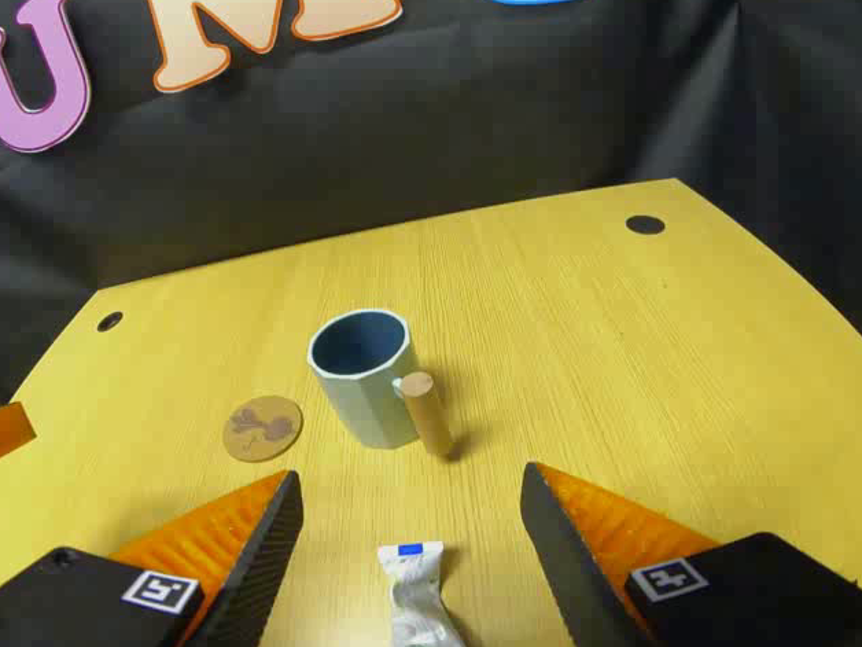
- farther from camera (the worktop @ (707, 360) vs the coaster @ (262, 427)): the coaster
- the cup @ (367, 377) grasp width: 0.07 metres
